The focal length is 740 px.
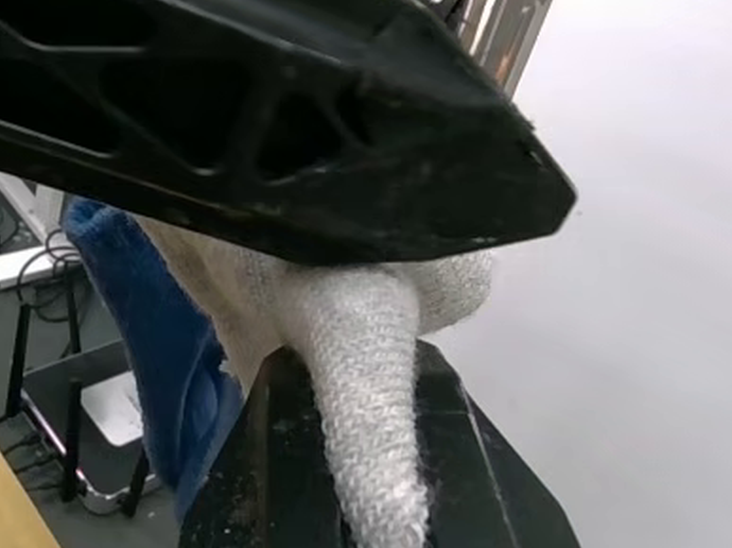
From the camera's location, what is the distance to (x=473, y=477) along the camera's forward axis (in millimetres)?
63

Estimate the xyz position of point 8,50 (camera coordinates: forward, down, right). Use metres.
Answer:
(0.060, -0.019, -0.031)

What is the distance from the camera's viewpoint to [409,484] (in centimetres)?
6.1

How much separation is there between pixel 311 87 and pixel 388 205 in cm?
1.5

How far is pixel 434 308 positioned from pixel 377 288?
1.3 cm

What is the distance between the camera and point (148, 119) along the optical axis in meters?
0.06

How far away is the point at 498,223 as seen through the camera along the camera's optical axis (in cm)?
8.1

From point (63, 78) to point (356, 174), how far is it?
2.8 centimetres

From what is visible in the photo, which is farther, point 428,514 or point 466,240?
point 466,240

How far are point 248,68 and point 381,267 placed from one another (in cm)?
2.8

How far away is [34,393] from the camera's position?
970 millimetres

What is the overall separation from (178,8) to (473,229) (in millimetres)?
38

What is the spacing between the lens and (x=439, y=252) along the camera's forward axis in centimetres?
8.1

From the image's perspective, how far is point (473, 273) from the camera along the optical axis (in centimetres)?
9.2

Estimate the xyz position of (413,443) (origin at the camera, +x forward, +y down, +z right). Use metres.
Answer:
(0.065, 0.015, 0.004)

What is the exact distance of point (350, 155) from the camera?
6.9 centimetres

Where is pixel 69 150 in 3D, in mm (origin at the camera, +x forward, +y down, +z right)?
(65, -11, -27)

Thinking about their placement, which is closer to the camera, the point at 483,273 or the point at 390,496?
the point at 390,496

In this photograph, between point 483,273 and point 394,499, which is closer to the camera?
point 394,499

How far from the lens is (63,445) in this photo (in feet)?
3.03
